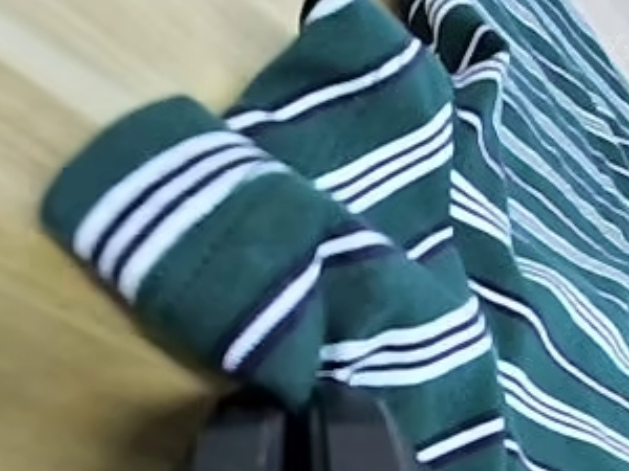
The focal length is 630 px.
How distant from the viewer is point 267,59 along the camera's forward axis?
0.143 m

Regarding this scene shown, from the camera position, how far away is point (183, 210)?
90 mm

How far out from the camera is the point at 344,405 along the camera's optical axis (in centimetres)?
8.0

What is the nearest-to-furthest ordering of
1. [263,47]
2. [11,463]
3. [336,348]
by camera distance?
1. [11,463]
2. [336,348]
3. [263,47]

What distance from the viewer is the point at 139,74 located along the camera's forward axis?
0.115m

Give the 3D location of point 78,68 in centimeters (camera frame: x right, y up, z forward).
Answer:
(-3.7, 2.6, 10.4)

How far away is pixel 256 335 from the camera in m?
0.086

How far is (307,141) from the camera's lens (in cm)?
12.4

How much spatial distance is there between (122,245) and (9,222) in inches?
0.58

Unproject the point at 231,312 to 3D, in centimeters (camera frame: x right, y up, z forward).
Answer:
(-1.1, -1.0, 8.6)

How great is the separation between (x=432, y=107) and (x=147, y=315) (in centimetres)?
8.2

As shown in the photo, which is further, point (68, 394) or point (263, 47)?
point (263, 47)

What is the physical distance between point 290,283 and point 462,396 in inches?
1.75

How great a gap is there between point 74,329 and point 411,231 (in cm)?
7.3

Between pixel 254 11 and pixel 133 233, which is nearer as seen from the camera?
pixel 133 233

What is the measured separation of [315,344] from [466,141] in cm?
9.9

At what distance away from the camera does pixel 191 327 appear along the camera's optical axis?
85mm

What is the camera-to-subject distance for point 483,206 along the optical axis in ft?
0.543

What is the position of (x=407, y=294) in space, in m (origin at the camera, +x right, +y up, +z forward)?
(0.016, -0.010, 0.109)

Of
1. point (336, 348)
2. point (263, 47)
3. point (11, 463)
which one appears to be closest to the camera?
point (11, 463)

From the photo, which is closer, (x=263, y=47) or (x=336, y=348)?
(x=336, y=348)

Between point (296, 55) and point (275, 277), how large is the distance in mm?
59

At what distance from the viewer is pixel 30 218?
8.4cm
